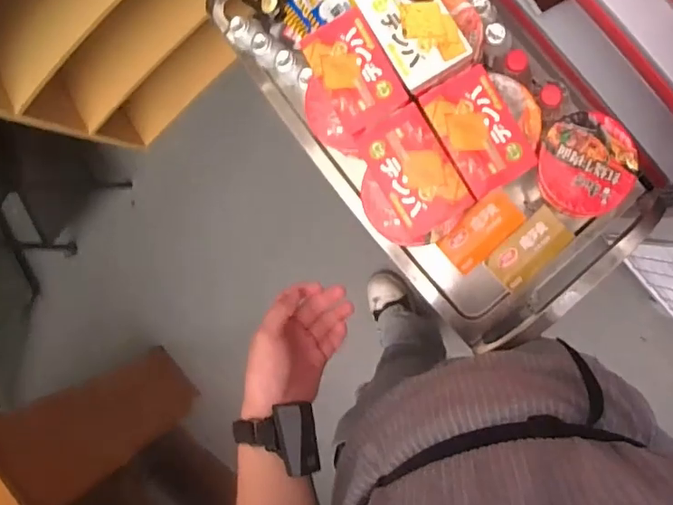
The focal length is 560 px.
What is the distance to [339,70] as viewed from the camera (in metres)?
0.684

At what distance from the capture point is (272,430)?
50.5 centimetres

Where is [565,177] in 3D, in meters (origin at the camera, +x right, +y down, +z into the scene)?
(0.293, -0.093, 0.666)

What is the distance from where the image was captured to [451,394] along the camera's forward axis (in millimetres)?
520

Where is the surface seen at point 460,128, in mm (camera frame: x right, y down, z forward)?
(151, -152, 658)

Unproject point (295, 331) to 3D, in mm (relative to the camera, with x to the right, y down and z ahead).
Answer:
(-47, 85, 600)

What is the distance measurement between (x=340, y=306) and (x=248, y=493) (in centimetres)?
22.0

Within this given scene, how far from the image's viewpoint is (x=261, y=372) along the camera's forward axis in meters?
0.528

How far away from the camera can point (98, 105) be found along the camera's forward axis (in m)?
1.354

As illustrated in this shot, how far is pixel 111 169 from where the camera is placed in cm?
172.7

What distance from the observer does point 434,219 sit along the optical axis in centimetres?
68.0

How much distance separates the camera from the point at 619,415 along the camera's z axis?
46.0 cm

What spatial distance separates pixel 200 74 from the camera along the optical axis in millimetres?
1627
